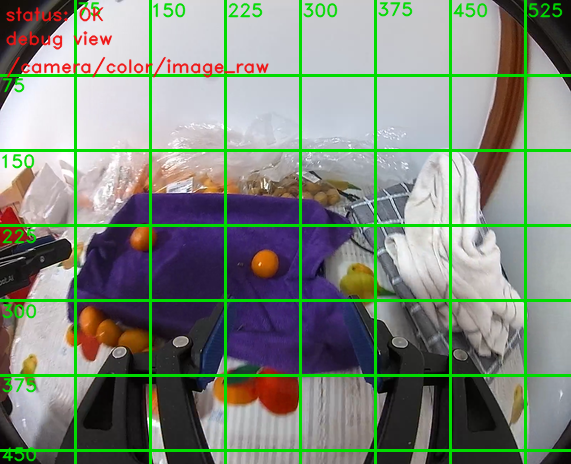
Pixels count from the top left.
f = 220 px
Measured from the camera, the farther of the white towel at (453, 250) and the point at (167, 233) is the point at (167, 233).
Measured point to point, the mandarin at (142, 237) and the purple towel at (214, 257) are 11.0 cm apart.
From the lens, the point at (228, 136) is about 33.5 cm away.
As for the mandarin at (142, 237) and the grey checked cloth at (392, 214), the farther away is the grey checked cloth.
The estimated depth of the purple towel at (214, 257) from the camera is 27.5 cm.
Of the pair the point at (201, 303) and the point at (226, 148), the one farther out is the point at (226, 148).
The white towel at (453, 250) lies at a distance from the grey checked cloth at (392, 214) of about 11.8 cm.
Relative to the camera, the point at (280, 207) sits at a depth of 31.7 cm.
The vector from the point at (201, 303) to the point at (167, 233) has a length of 14.0 cm.
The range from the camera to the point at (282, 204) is 31.5 cm.
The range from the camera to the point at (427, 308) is 20.5 cm.
